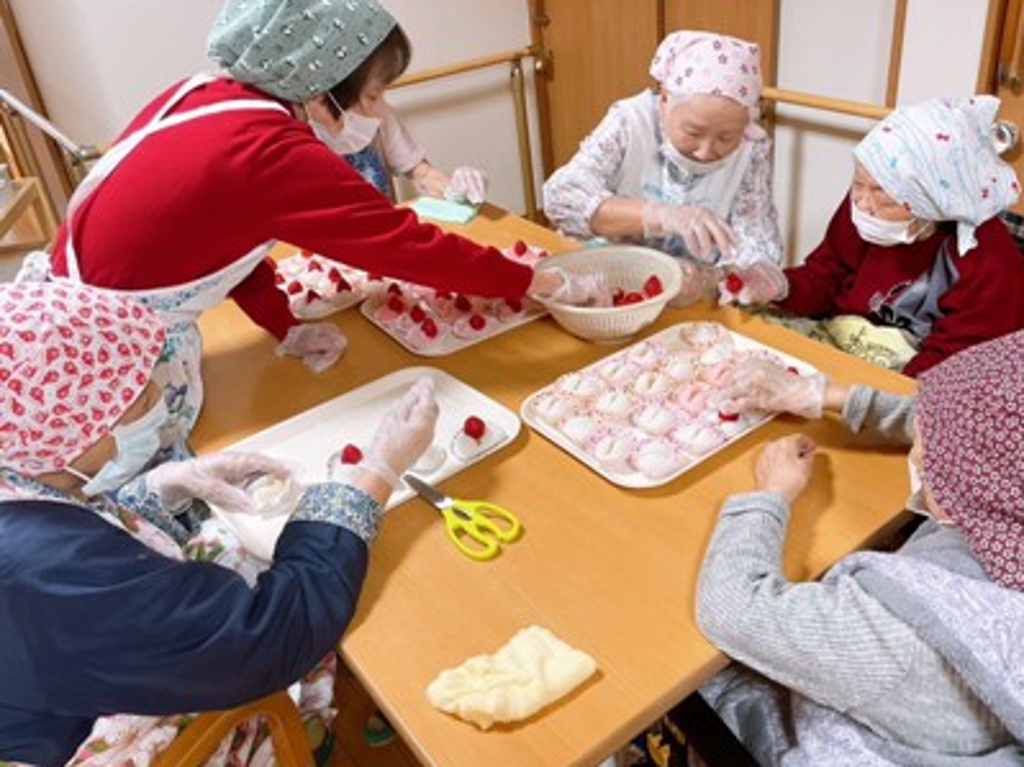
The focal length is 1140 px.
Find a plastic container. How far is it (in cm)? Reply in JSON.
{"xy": [622, 278], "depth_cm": 180.4}
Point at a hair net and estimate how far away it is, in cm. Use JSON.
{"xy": [296, 34], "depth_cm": 155.7}
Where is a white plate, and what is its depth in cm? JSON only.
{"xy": [360, 429], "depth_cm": 150.1}
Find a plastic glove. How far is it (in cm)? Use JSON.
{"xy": [214, 478], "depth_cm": 136.4}
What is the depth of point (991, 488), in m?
1.14
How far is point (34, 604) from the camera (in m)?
1.07
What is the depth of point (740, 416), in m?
1.46
